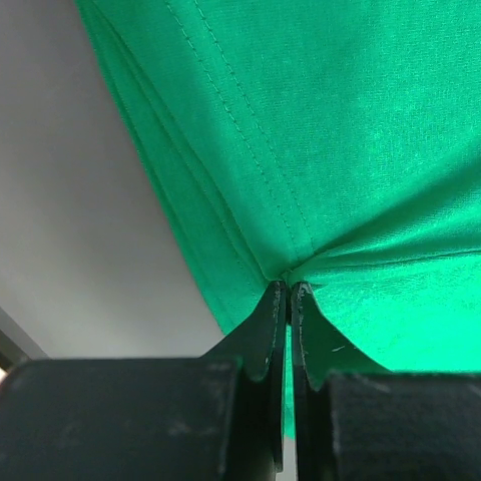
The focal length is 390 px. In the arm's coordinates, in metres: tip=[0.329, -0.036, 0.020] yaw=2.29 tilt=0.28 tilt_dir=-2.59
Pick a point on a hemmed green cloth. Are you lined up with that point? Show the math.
Hemmed green cloth: at (383, 150)
Going straight down, the gripper lands at: (288, 281)
Error right in the picture ≈ 0.030 m
Error up in the picture ≈ 0.053 m
Picture right, in the arm's axes = (cos(yaw), sin(yaw)) = (cos(2.29), sin(2.29)) = (-0.659, 0.752)
Picture up, in the arm's axes = (-sin(yaw), cos(yaw)) = (-0.752, -0.659)
Move = error right × picture right + error up × picture up = 0.030 × (-0.659, 0.752) + 0.053 × (-0.752, -0.659) = (-0.060, -0.012) m
Target = tip + move = (0.329, -0.036) + (-0.060, -0.012) = (0.269, -0.048) m
Length of the move = √((-0.060)² + (-0.012)²) = 0.061 m
Lined up (within 0.02 m)? 0.061 ≥ 0.02, so no
